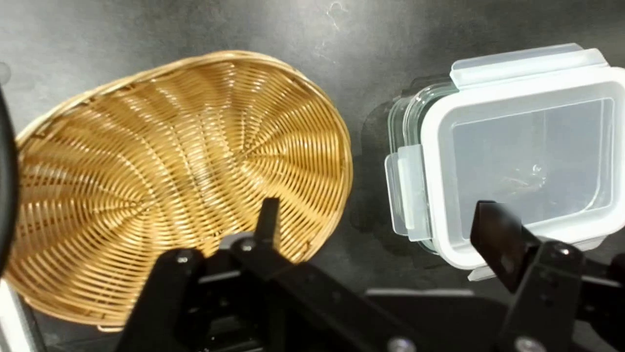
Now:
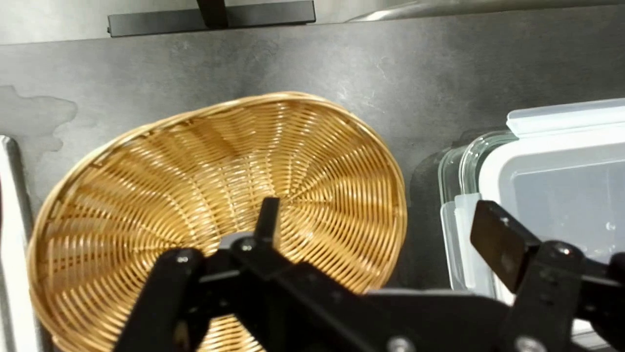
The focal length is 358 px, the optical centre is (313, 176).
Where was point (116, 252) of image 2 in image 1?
[76, 214]
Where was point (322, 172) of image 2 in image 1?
[275, 126]
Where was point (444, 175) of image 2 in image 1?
[392, 124]
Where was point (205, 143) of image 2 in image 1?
[152, 104]
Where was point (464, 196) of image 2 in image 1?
[406, 148]
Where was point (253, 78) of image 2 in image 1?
[198, 30]
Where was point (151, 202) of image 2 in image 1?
[105, 164]
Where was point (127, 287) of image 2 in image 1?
[92, 246]
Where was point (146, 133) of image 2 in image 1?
[87, 100]
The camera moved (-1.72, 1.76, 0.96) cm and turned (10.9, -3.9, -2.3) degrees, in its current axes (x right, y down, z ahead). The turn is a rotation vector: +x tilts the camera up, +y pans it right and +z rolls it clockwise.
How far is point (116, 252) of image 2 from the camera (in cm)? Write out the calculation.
Same point in image 1: (76, 214)
Lens distortion: small
Corrected for the turn = (76, 214) rotated by (-10.9, 3.9, 2.3) degrees = (99, 273)
Disparity in y = 273 - 252 = 21 px
Pixels from centre = 273 - 176 = 97 px
Depth = (focal length * move down - pixels from centre * move ahead) / disparity = (358 * 1.76 - 97 * 0.96) / 21 = (630.08 - 93.12) / 21 = 536.96 / 21 = 25.6 cm
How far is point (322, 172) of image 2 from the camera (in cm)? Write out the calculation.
Same point in image 1: (275, 126)
Lens distortion: small
Corrected for the turn = (275, 126) rotated by (-10.9, 3.9, 2.3) degrees = (300, 194)
Disparity in x = 300 - 322 = -22 px
Pixels from centre = 300 - 313 = -13 px
Depth = (focal length * move right - pixels from centre * move ahead) / disparity = (358 * (-1.72) - (-13) * 0.96) / (-22) = (-615.76 - (-12.48)) / (-22) = -603.28 / (-22) = 27.4 cm
